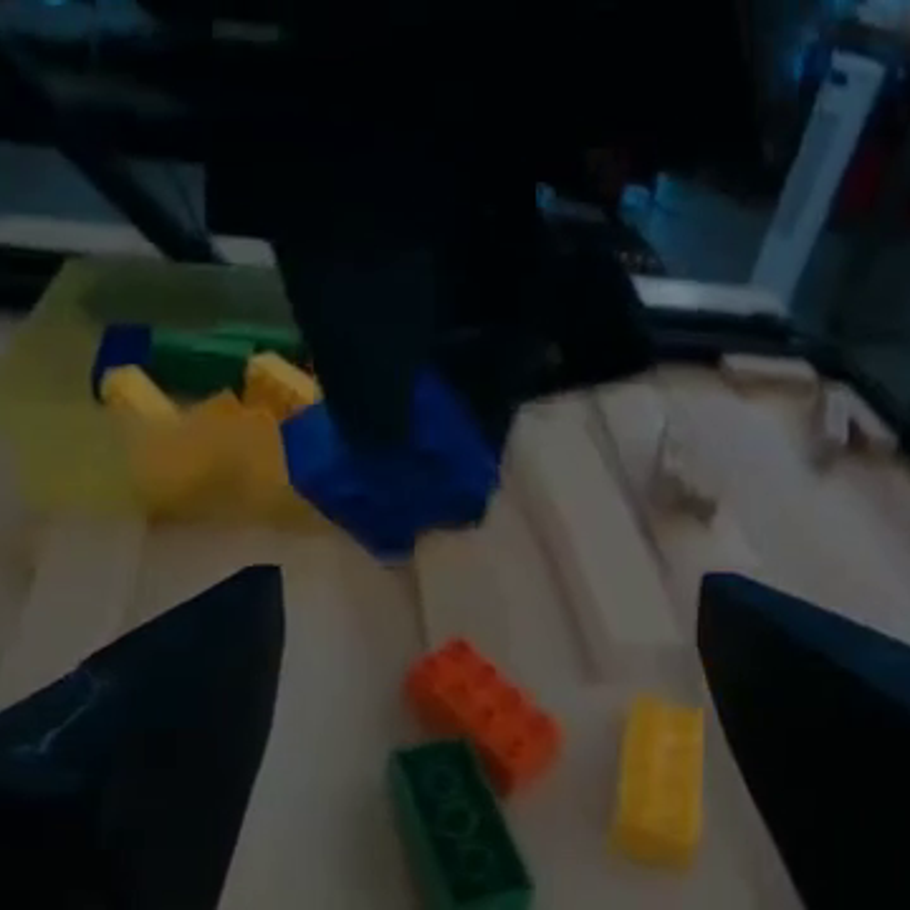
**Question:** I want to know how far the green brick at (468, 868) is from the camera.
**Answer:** As far as I can tell, the green brick at (468, 868) is 10.9 in from the camera.

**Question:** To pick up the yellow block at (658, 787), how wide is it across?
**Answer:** The real width of the yellow block at (658, 787) is roughly 1.3 in.

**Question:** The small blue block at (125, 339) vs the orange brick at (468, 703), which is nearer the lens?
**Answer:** The nearer to the camera, of the small blue block at (125, 339) and the orange brick at (468, 703), is the orange brick.

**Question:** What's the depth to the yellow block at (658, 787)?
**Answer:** The camera is separated from the yellow block at (658, 787) by 12.5 in.

